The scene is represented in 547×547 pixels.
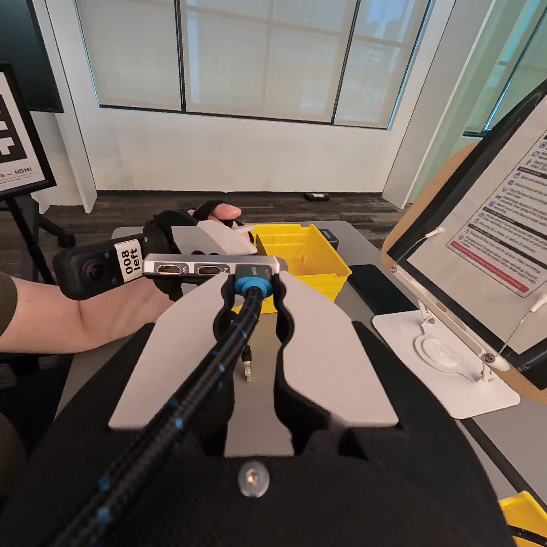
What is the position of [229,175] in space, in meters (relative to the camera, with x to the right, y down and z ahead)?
(-0.487, -1.042, 2.961)

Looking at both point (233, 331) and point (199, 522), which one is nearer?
point (199, 522)

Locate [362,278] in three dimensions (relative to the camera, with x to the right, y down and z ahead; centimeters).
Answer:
(22.5, 1.6, 71.0)

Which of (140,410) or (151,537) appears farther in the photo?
(140,410)

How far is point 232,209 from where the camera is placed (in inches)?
9.77

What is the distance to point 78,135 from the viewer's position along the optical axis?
2.270 metres

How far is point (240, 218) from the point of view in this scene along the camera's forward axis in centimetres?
261.9

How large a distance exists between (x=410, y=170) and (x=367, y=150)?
54.1 centimetres

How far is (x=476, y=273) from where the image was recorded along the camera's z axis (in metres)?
0.396

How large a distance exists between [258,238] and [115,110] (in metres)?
2.534

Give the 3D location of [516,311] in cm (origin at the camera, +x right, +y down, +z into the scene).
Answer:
(29.6, 4.8, 35.0)

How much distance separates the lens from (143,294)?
1.299 feet

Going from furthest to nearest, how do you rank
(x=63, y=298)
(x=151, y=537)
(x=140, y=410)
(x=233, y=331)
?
(x=63, y=298) → (x=233, y=331) → (x=140, y=410) → (x=151, y=537)

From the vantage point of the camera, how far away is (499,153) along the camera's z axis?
41.2 centimetres

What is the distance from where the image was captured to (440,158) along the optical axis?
10.813 feet

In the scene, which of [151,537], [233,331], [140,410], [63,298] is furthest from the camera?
[63,298]

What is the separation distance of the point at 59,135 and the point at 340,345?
2.889 m

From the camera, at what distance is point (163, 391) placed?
6.7 cm

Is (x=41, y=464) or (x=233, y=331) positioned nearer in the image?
(x=41, y=464)

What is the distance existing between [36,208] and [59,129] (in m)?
1.187

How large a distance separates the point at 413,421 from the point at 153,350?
73mm

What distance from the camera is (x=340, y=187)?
3.470 metres

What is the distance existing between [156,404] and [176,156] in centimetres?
303.3
